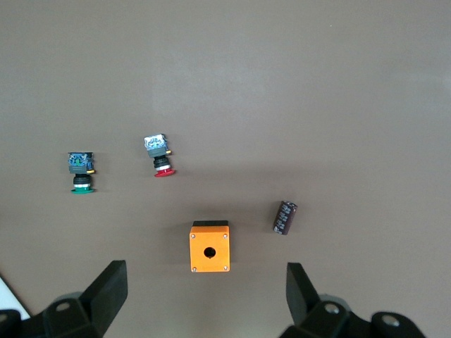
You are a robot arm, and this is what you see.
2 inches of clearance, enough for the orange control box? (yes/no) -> no
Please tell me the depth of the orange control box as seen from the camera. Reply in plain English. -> Looks like 19.6 inches.
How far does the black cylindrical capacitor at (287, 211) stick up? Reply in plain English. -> I'd say 1.1 inches.
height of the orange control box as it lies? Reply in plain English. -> It's 2.4 inches tall.
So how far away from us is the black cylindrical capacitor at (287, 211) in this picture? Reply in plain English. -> 20.8 inches.
